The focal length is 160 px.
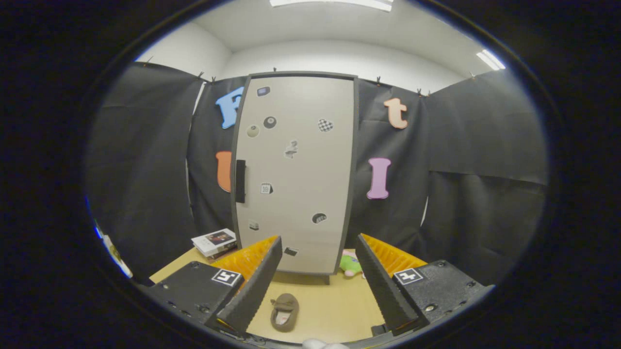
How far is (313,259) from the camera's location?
1.673 feet

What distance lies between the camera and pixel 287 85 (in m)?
0.430

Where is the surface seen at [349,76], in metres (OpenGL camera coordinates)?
(0.116, 0.413, -0.426)

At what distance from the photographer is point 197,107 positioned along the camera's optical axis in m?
0.879

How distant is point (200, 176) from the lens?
35.62 inches

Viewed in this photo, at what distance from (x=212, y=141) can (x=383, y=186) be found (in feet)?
4.097

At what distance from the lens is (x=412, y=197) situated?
1025 millimetres

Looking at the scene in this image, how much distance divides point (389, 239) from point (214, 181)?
137.8 centimetres

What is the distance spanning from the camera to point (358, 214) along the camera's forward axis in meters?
1.035

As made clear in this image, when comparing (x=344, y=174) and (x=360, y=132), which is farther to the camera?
(x=360, y=132)

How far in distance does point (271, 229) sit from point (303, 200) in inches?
6.34

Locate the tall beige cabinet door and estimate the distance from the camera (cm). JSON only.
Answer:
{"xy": [296, 174], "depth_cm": 46.5}

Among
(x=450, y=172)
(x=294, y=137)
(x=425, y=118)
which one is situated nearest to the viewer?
(x=294, y=137)

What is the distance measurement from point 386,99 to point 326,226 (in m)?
1.105

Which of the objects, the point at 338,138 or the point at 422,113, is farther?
the point at 422,113

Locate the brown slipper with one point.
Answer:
(285, 312)

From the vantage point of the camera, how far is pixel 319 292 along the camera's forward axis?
0.495m

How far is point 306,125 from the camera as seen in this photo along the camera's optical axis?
446mm

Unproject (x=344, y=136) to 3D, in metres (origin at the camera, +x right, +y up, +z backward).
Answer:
(0.085, 0.149, -0.451)
